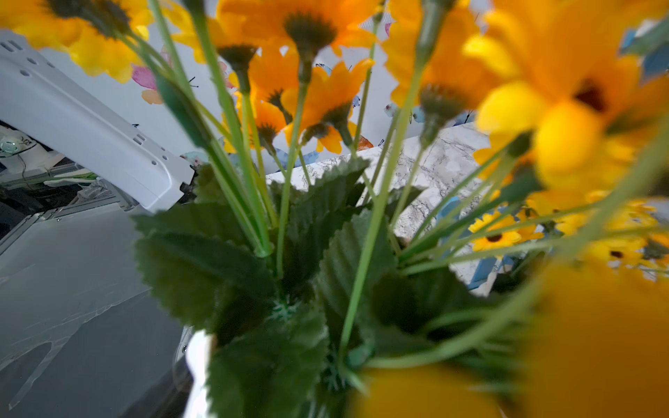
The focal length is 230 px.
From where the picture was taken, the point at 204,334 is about 77 mm away.
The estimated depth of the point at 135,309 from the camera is 357 mm.
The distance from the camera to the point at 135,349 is 314 mm.
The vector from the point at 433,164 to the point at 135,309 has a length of 610 mm.
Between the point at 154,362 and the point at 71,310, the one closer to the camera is the point at 154,362.
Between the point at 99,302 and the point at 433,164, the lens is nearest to the point at 99,302.
